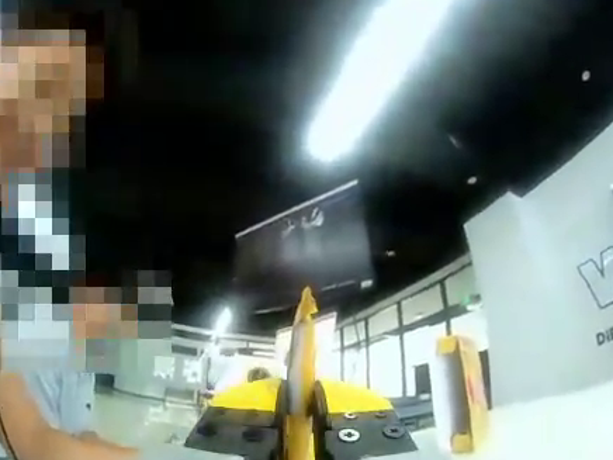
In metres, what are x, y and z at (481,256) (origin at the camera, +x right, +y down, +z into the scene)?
(1.900, 0.277, 2.807)

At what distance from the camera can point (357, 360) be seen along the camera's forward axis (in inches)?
180.84

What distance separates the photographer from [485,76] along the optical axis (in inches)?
71.32

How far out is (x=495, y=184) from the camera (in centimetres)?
265.4

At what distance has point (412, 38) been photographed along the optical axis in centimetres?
140.2

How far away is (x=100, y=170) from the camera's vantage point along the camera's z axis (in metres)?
2.360

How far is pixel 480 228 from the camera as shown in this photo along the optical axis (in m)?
2.896

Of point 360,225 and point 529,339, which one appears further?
point 529,339

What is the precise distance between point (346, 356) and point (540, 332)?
11.164ft

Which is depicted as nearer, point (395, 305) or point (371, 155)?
point (371, 155)

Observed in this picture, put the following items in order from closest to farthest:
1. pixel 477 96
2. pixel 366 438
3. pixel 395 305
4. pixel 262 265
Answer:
1. pixel 366 438
2. pixel 262 265
3. pixel 477 96
4. pixel 395 305

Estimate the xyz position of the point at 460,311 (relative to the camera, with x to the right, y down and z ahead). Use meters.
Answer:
(1.959, 1.022, 3.299)

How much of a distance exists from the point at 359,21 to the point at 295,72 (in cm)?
57.7

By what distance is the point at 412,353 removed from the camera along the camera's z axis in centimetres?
379.0

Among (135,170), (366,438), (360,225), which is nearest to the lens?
(366,438)

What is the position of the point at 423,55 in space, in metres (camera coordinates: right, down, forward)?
(0.859, -1.283, 1.774)

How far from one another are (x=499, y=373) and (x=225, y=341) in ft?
13.506

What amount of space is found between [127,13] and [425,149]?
8.724ft

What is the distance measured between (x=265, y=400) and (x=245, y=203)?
282.4cm

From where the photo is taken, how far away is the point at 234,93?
1.983m

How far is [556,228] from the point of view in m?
2.072

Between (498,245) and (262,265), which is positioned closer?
(262,265)

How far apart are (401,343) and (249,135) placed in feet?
11.737
